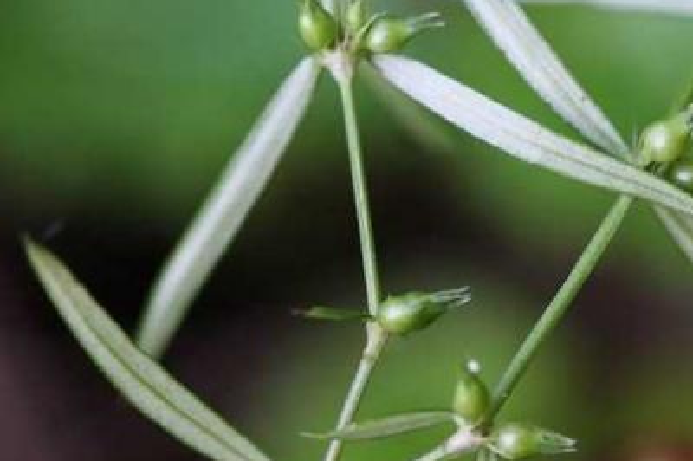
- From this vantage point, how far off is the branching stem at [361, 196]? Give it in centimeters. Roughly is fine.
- It's roughly 11cm from the lens.
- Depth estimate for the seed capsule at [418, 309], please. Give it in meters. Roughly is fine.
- About 0.10m from the camera.
